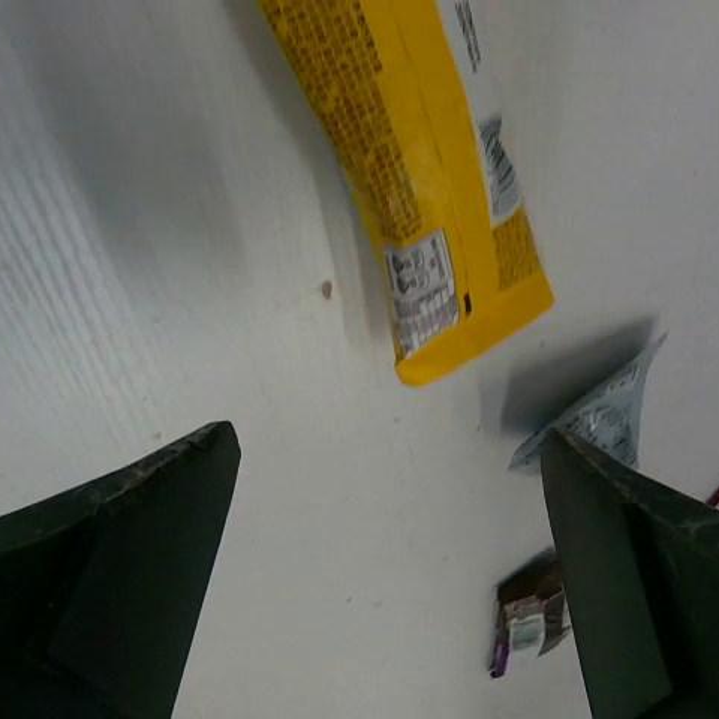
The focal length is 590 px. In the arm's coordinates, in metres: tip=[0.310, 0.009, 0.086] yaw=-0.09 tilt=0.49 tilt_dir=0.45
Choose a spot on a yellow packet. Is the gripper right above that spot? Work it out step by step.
Yellow packet: at (418, 180)
Spot straight below the gripper: (308, 305)
Gap right in the image ≈ 0.028 m
Gap up in the image ≈ 0.048 m
Image right, in the arm's axes = (cos(yaw), sin(yaw)) = (cos(-0.09), sin(-0.09)) = (0.996, -0.090)
Image up, in the arm's axes = (-sin(yaw), cos(yaw)) = (0.090, 0.996)
Move = gap right × image right + gap up × image up = 0.028 × (0.996, -0.090) + 0.048 × (0.090, 0.996) = (0.032, 0.045) m
Goal = tip + move = (0.310, 0.009) + (0.032, 0.045) = (0.342, 0.054) m
Length of the move = √(0.032² + 0.045²) = 0.055 m
Lined up (within 0.02 m)? 0.055 ≥ 0.02, so no
